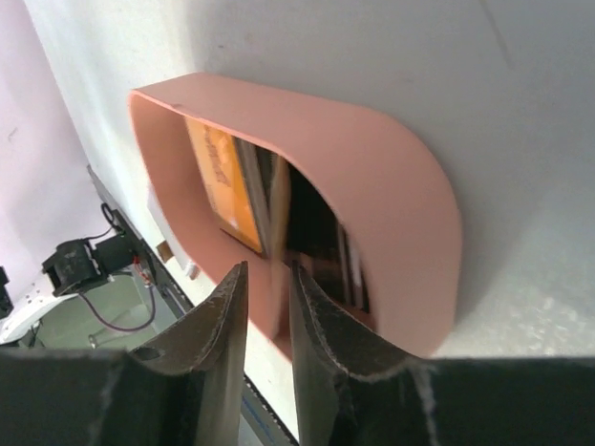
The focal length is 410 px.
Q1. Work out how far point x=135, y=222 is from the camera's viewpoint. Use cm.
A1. 67.7 centimetres.

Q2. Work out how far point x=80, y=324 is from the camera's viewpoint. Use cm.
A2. 106.0 centimetres.

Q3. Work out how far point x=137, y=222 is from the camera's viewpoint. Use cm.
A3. 66.3 centimetres.

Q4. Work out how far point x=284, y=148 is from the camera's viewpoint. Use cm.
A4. 11.5 centimetres.

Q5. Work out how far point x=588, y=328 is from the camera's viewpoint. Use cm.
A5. 10.8 centimetres.

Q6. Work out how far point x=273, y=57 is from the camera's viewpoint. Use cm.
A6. 16.9 centimetres.

